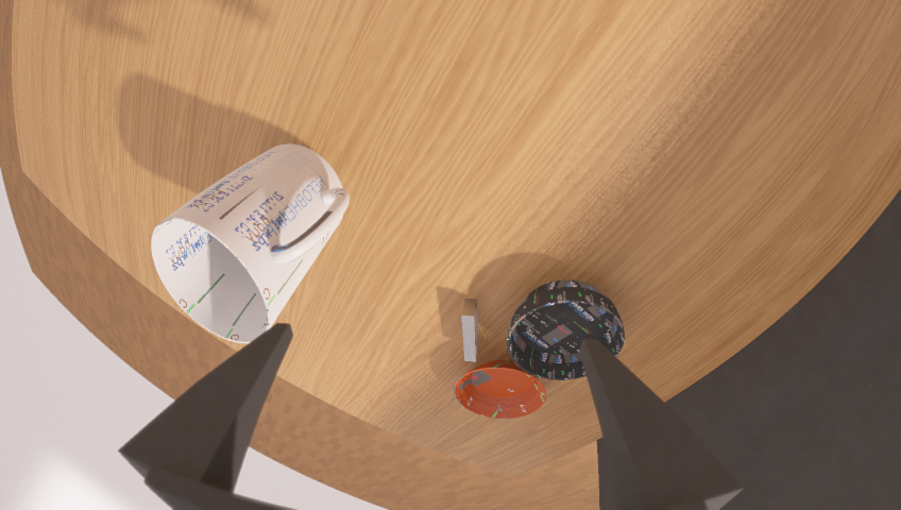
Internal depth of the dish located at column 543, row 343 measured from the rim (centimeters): 2.7
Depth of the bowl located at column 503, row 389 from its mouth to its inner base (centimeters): 2.0
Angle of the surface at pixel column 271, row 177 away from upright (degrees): 2
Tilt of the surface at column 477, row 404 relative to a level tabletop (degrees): 53
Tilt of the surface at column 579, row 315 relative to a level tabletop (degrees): 0
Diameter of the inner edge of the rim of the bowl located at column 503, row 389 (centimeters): 9.4
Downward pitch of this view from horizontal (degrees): 54
